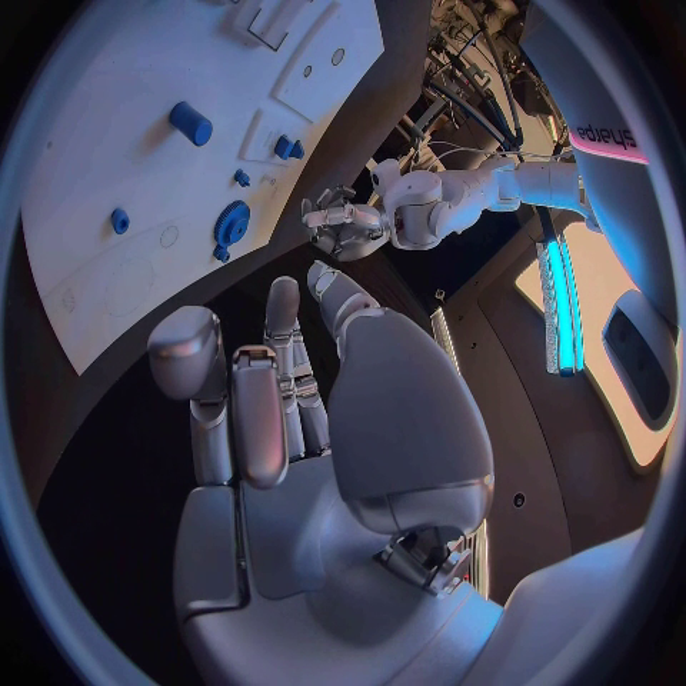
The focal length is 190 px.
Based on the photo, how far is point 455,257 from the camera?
2388 millimetres

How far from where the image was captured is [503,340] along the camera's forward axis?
1532 millimetres

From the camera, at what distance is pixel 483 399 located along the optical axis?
1432 mm

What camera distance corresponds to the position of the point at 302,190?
38.9 centimetres

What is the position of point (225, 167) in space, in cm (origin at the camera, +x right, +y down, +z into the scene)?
(-12.8, -15.8, 16.3)

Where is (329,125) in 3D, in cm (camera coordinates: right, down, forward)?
(-1.6, -30.4, 25.8)

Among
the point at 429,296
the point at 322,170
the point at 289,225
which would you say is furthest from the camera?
the point at 429,296

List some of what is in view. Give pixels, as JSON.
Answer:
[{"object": "pink band", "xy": [615, 153]}]

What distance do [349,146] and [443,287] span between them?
2.681 m

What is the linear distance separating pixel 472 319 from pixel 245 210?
252.8cm

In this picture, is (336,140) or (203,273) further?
(336,140)

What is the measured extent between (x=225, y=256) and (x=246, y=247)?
0.319ft

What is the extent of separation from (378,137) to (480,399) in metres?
1.792

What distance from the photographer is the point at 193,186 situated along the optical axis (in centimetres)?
14.3

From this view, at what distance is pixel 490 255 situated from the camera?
2.270m

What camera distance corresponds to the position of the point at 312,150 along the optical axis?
0.927 ft

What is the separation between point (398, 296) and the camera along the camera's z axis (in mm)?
2194

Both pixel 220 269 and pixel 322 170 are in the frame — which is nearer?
pixel 220 269
